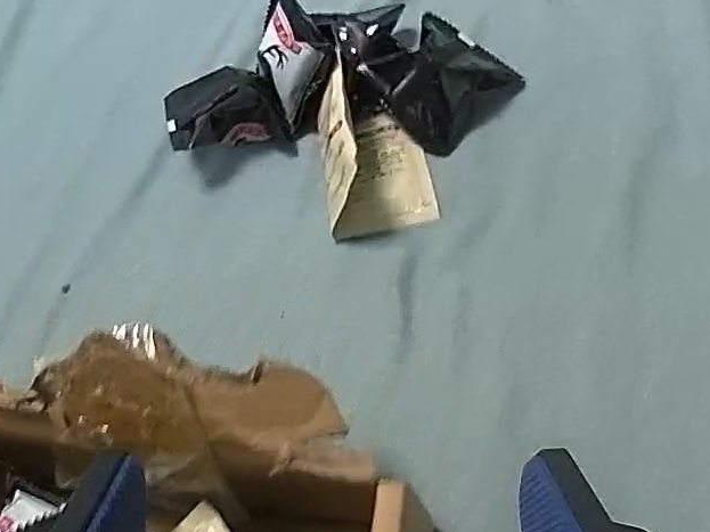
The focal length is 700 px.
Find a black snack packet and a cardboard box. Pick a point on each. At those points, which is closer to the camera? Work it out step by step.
Black snack packet: pixel (228, 106), depth: about 32.4 cm
Cardboard box: pixel (310, 507), depth: about 21.2 cm
Comparison: 21.2 < 32.4
Closer to the camera: cardboard box
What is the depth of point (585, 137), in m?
0.30
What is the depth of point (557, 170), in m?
0.29
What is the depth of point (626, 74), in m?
0.31
